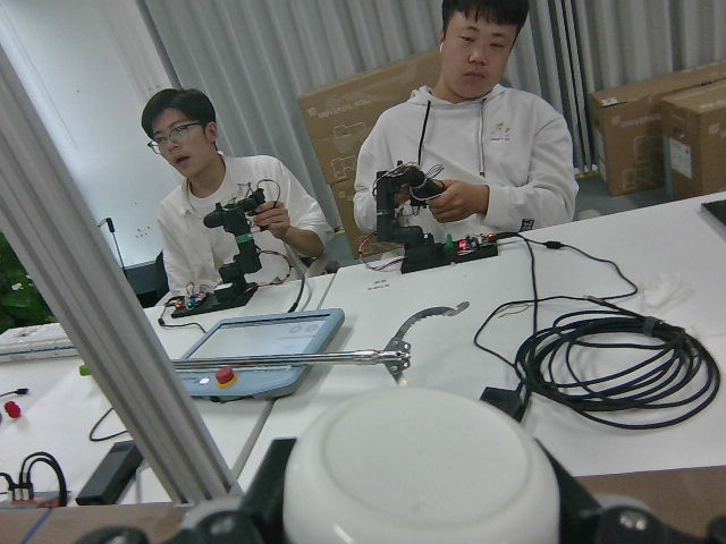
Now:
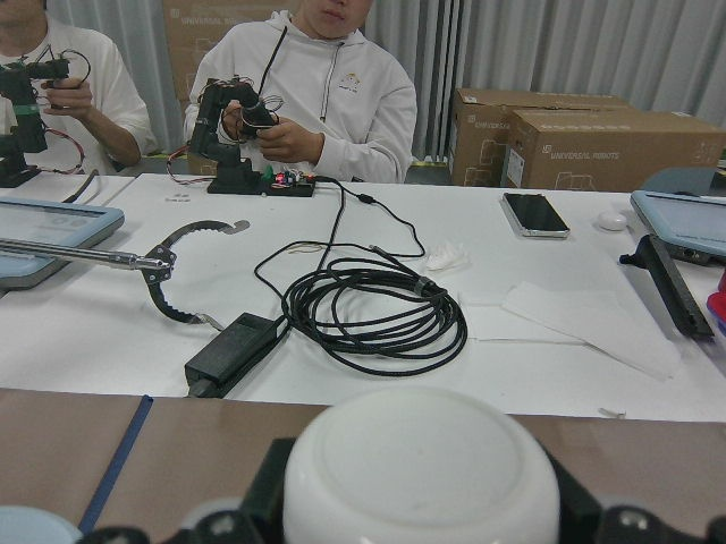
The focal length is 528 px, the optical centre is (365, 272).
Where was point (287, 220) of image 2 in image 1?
[484, 284]
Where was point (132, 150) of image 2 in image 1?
[317, 245]
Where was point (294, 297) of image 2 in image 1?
[525, 362]
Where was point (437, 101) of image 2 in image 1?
[571, 113]
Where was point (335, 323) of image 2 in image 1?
[576, 382]
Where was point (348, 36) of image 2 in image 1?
[490, 91]
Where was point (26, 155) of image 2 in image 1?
[247, 276]
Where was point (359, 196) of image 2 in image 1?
[545, 244]
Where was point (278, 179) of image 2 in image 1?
[462, 246]
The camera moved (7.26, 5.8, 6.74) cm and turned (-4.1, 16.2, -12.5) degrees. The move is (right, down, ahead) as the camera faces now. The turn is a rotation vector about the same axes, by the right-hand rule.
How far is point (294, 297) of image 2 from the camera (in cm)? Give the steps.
Same point in image 1: (525, 362)
Lens distortion: small
With the camera's turn undone = (525, 362) rotated by (4.1, -16.2, 12.5) degrees = (353, 336)
Shift in x = 353 - 294 = 59 px
Pixels from centre = 353 - 365 = -12 px
Depth = (focal length · move right - pixels from centre · move ahead) / shift = (528 · 7.26 - (-12) · 6.74) / 59 = (3833.28 - (-80.88)) / 59 = 3914.16 / 59 = 66.3 cm
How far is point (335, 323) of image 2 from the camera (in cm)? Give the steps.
Same point in image 1: (576, 382)
Lens distortion: small
With the camera's turn undone = (576, 382) rotated by (4.1, -16.2, 12.5) degrees = (394, 362)
Shift in x = 394 - 335 = 59 px
Pixels from centre = 394 - 365 = 29 px
Depth = (focal length · move right - pixels from centre · move ahead) / shift = (528 · 7.26 - 29 · 6.74) / 59 = (3833.28 - 195.46) / 59 = 3637.82 / 59 = 61.7 cm
